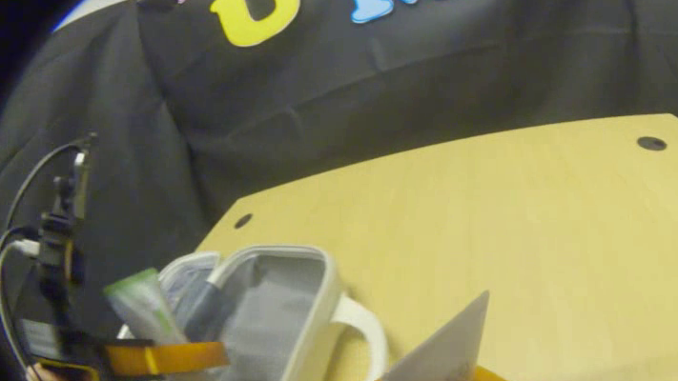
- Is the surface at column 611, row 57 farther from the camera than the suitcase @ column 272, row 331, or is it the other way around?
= surface at column 611, row 57
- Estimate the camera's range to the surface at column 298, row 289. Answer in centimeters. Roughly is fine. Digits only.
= 38
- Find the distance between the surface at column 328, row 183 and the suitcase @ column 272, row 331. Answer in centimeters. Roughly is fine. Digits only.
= 40
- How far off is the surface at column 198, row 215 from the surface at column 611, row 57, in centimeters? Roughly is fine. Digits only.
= 143
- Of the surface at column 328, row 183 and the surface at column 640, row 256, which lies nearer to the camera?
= surface at column 640, row 256
